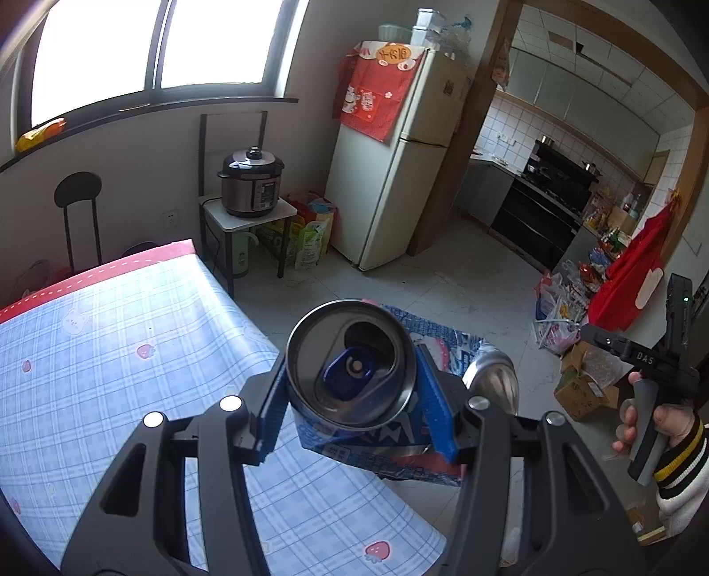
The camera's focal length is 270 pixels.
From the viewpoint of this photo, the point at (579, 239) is 2.095 m away.
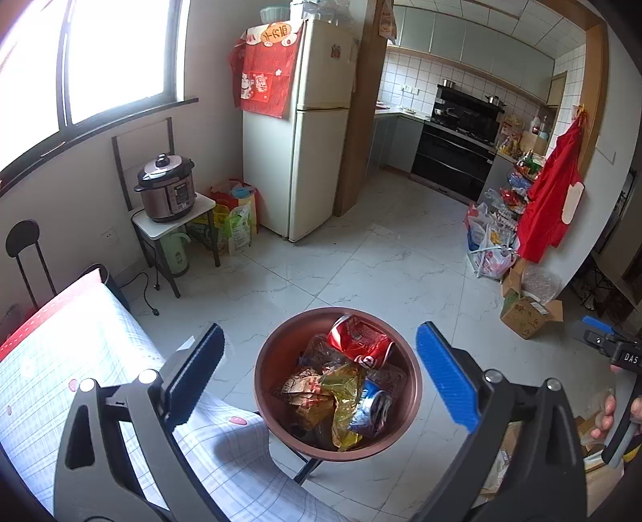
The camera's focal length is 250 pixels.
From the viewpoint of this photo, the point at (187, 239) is 1.267 m away.
